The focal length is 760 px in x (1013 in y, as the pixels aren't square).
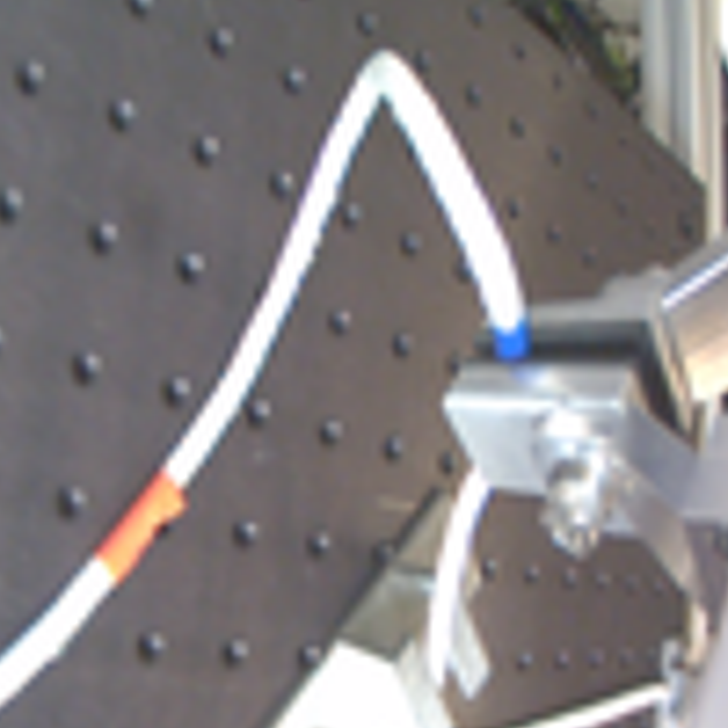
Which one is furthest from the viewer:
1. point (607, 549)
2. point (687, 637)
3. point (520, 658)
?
point (687, 637)

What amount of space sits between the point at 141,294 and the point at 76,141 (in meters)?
0.03

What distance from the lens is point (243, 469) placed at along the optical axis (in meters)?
0.20

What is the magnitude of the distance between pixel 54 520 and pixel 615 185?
0.853 ft

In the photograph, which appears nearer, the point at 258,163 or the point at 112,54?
the point at 112,54

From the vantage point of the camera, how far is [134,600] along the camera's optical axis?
0.601 feet

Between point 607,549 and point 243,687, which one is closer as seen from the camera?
point 243,687

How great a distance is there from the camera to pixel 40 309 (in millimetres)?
170

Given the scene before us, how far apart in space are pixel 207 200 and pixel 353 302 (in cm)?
5.3

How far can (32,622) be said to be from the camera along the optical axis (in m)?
0.17

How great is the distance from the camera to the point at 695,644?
392 millimetres

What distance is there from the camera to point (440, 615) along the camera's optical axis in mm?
215

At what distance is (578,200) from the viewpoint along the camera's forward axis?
1.015 feet

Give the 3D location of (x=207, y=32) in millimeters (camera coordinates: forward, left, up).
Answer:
(202, 43, 69)

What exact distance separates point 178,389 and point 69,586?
47 mm

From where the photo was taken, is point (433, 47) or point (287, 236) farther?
point (433, 47)

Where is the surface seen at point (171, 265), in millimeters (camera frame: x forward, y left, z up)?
(193, 50, 19)

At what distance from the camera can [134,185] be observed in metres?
0.19

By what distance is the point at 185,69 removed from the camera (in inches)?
7.76

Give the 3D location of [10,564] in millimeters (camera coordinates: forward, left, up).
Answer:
(163, 82, -35)

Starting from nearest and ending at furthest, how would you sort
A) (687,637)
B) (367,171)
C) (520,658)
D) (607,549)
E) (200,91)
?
(200,91) < (367,171) < (520,658) < (607,549) < (687,637)

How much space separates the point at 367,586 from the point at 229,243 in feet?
0.29
